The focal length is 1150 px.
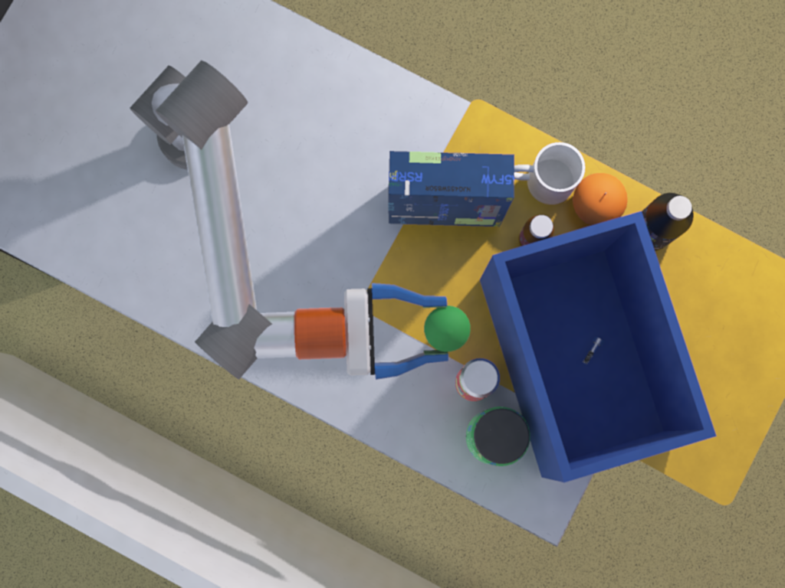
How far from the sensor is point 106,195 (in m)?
1.698

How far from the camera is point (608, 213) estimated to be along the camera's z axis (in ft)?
5.345

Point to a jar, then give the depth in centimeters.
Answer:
(498,436), 151.8 centimeters

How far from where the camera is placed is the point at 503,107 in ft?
8.642

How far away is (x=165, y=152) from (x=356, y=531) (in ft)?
3.736

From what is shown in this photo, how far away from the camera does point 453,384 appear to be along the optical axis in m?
1.661

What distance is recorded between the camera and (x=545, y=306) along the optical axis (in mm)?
1672

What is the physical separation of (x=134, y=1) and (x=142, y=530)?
2.732 ft

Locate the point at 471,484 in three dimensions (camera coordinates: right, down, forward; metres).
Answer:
(0.113, 0.273, 1.643)

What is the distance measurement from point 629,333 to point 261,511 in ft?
2.722

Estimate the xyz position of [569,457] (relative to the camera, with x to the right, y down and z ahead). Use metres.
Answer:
(0.254, 0.235, 1.644)

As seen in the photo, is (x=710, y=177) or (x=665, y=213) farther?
(x=710, y=177)

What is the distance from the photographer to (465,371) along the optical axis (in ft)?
5.017

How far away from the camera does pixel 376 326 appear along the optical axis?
5.487 feet

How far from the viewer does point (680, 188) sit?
260.9 centimetres

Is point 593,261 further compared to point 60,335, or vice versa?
point 60,335

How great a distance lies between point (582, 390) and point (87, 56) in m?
0.891

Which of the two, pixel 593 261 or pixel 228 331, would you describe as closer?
pixel 228 331

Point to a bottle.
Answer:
[536, 230]
